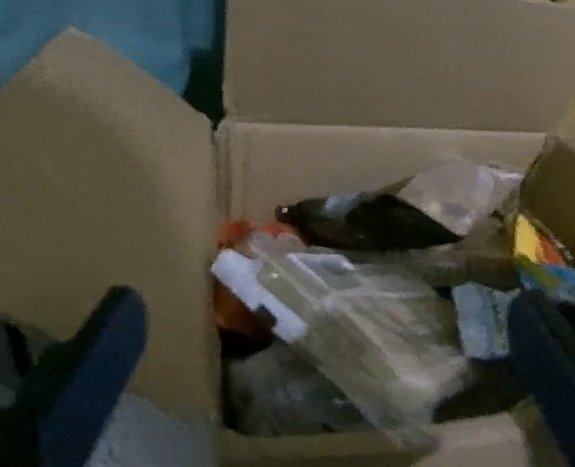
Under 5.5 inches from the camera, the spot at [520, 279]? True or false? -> False.
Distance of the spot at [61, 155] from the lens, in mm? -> 182 millimetres.
